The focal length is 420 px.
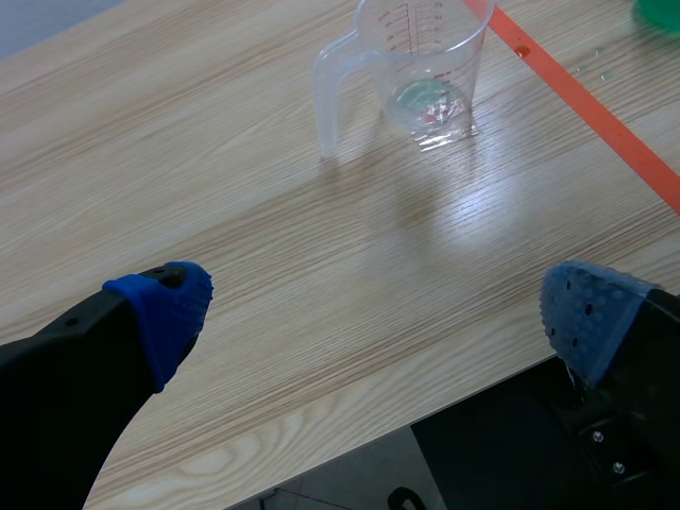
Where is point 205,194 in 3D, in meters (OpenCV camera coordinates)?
(-0.117, -0.058, 0.355)

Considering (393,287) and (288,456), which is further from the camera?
(393,287)

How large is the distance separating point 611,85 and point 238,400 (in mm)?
357

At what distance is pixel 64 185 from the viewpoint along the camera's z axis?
0.397 metres

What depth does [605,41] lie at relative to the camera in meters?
0.332

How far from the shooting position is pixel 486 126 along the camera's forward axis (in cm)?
32.3

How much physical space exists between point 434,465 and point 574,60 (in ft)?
1.331

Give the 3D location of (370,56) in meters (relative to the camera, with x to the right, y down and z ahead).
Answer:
(0.017, -0.133, 0.267)

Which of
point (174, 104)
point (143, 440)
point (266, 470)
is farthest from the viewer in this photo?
point (174, 104)

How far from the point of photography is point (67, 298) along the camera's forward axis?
1.117 ft

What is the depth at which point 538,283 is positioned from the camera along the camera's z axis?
0.874 feet

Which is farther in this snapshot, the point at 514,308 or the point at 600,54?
the point at 600,54

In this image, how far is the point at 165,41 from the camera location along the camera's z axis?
459mm

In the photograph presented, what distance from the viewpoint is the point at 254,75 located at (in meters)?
0.404

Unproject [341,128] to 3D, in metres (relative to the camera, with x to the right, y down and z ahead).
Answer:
(-0.001, -0.114, 0.352)

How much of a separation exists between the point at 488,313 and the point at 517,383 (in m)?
0.226

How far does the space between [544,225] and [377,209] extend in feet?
0.380

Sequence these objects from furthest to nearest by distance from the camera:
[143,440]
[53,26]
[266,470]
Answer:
[53,26] > [143,440] > [266,470]

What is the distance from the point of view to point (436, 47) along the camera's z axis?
0.338 meters

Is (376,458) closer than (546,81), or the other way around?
(546,81)

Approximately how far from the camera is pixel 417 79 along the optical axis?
0.278 metres

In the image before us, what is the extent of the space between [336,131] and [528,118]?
148 mm

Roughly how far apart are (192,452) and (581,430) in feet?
1.190
